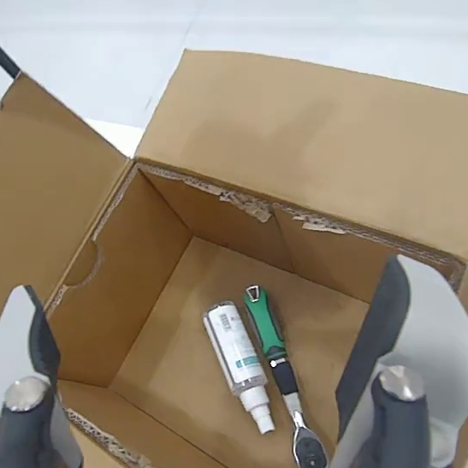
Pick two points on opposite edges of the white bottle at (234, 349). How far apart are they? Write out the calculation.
Real size ≈ 13.4 cm
Edge pixels: (216, 304), (268, 432)
Size in pixels = √((268 − 216)² + (432 − 304)²) = 138 px
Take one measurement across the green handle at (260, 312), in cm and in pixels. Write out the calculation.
Real size ≈ 8.0 cm
Edge pixels: (250, 286), (278, 357)
Size in pixels = √((278 − 250)² + (357 − 286)²) = 76 px
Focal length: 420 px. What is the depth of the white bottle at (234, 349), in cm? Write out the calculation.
Depth = focal length × real size / size in pixels = 420 × 13.4 / 138 = 40.8 cm
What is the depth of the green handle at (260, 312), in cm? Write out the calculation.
Depth = focal length × real size / size in pixels = 420 × 8.0 / 76 = 44.2 cm
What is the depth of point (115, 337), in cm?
46.3
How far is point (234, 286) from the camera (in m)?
0.485
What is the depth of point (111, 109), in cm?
165.8
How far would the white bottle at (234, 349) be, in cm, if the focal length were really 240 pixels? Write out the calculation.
Depth = focal length × real size / size in pixels = 240 × 13.4 / 138 = 23.3 cm
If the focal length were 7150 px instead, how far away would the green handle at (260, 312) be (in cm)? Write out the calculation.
Depth = focal length × real size / size in pixels = 7150 × 8.0 / 76 = 752.6 cm
